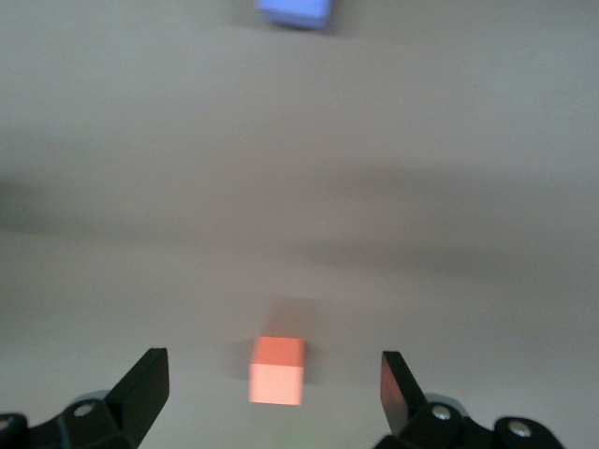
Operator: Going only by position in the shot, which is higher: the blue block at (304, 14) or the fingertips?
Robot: the blue block at (304, 14)
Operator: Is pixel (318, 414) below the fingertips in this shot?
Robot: yes
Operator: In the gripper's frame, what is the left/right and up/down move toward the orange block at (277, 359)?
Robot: left by 18 mm, then down by 150 mm
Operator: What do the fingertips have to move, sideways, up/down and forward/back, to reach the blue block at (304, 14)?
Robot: right by 15 mm, then up by 231 mm, then forward by 189 mm
